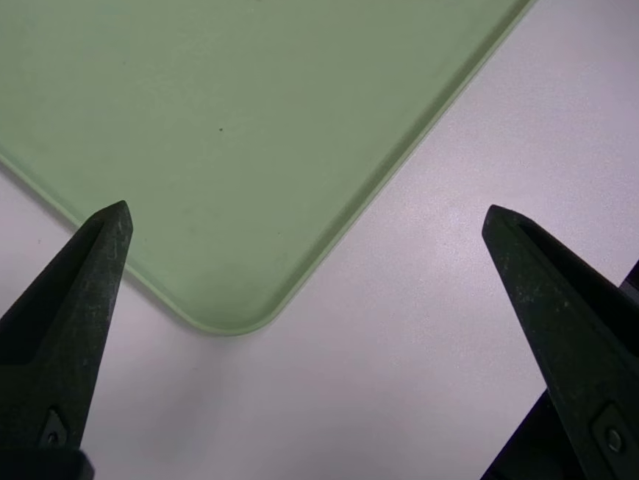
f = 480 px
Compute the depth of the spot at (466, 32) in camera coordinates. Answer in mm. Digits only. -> 286
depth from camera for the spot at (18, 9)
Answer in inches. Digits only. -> 9.6
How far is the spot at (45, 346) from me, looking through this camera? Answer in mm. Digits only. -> 73
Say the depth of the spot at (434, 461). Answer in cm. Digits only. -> 26.2
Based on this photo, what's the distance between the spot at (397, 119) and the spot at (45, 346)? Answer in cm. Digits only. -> 23.6
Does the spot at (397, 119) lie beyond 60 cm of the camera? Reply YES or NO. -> NO
